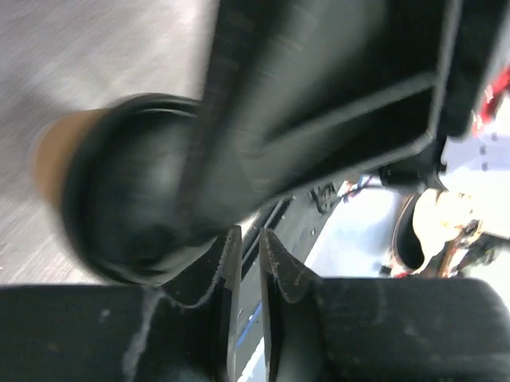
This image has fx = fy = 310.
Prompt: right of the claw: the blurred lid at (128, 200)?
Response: No

